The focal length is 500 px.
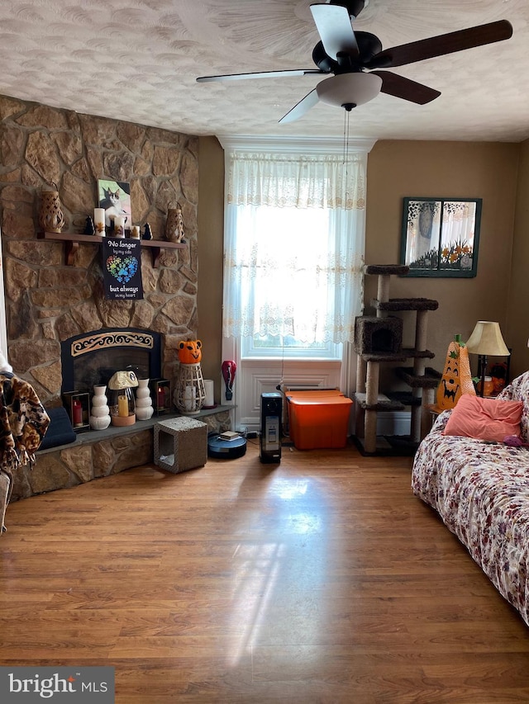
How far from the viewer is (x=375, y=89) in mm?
1901

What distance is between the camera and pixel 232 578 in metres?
2.39

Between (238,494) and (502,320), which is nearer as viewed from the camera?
(238,494)

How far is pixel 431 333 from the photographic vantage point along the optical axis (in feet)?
14.7

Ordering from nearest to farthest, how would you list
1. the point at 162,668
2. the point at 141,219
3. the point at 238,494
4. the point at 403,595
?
1. the point at 162,668
2. the point at 403,595
3. the point at 238,494
4. the point at 141,219

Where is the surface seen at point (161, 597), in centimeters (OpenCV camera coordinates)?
(-46, 111, 223)

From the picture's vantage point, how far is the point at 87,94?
3184 millimetres

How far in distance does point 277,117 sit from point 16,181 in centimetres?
190

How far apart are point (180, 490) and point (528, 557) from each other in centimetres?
215

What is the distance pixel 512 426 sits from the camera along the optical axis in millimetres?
3090

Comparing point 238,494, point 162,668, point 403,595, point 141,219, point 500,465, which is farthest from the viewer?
point 141,219

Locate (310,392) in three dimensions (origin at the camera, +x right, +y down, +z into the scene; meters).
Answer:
(0.41, 0.36, 4.44)

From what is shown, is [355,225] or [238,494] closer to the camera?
[238,494]

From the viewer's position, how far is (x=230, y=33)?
2.32 metres

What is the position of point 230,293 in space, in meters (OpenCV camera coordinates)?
(-0.30, -0.51, 4.34)

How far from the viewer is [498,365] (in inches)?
169

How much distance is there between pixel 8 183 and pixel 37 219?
272mm

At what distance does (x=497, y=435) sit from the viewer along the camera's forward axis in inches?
121

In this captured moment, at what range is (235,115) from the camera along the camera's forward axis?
3.63 meters

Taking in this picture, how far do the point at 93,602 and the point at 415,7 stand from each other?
9.55 ft

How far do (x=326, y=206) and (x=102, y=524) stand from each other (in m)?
3.04

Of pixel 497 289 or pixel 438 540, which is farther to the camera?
pixel 497 289

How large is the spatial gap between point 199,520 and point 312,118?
9.67ft
